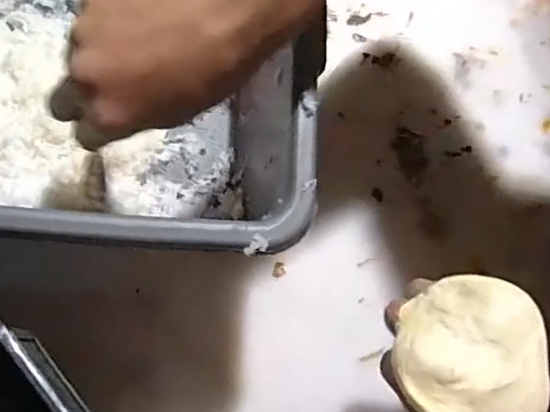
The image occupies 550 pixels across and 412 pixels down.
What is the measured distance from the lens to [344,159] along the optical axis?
423 millimetres

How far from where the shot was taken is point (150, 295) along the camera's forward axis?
1.281 ft

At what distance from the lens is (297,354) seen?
0.392m

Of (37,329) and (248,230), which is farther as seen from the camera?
(37,329)

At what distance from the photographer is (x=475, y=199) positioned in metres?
0.427

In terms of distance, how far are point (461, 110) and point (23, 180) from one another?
322 millimetres

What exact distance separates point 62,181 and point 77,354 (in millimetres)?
114

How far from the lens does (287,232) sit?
27.2cm

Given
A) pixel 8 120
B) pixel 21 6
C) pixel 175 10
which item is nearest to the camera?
pixel 175 10

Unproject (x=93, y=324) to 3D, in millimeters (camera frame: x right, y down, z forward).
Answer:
(-123, 80, 373)

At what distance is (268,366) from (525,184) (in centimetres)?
22.7

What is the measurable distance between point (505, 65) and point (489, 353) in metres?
0.278

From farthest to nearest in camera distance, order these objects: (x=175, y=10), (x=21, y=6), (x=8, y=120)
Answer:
(x=21, y=6), (x=8, y=120), (x=175, y=10)

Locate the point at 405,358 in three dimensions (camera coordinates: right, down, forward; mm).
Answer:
(55, 66, 266)

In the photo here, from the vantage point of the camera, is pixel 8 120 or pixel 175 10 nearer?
pixel 175 10

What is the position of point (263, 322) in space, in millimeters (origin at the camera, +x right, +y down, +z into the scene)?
(-10, 79, 397)

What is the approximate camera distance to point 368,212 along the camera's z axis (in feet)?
1.366

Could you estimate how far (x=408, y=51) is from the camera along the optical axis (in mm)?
455

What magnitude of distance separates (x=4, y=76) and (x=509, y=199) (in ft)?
1.186

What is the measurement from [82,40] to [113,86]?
2.7 cm

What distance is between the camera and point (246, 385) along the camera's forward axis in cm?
38.1

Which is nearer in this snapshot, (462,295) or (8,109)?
(462,295)

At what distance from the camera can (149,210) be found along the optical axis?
37.6 cm
